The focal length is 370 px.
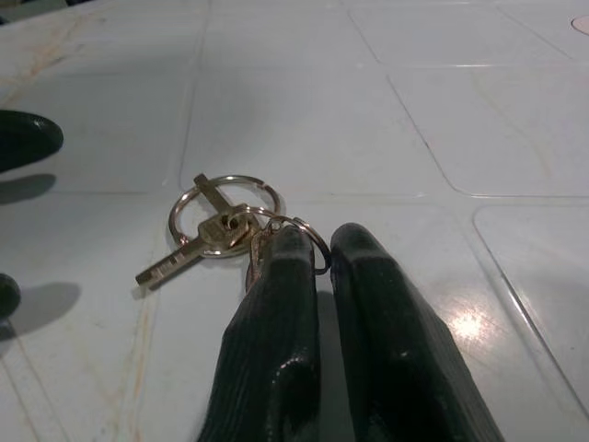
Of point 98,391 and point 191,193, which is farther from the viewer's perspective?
point 191,193

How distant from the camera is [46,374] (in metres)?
0.095

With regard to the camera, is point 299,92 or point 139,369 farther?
point 299,92

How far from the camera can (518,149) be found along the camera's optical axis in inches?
6.06

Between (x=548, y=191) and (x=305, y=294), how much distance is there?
11.5cm

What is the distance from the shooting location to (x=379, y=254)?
83 millimetres

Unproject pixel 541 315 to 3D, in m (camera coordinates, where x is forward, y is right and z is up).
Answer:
(0.102, 0.069, -0.027)

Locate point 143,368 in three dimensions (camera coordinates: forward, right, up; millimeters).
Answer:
(95, -39, -39)

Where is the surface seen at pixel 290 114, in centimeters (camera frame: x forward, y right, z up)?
(18.0, -0.1, 4.9)

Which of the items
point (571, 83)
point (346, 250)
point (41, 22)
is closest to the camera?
point (346, 250)

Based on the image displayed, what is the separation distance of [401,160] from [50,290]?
132 millimetres

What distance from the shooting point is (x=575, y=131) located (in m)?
0.161

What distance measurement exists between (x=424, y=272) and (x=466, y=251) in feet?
0.055

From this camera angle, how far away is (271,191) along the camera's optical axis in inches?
5.46

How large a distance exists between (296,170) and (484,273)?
0.076 metres

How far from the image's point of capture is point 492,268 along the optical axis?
11.3 centimetres

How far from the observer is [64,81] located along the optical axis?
213 mm

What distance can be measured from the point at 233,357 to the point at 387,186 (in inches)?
3.83

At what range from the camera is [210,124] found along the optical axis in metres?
0.176

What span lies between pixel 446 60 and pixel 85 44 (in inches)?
9.13

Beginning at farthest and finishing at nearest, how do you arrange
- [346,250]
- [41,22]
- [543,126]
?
[41,22]
[543,126]
[346,250]

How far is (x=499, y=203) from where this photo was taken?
0.132m

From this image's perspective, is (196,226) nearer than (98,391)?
No
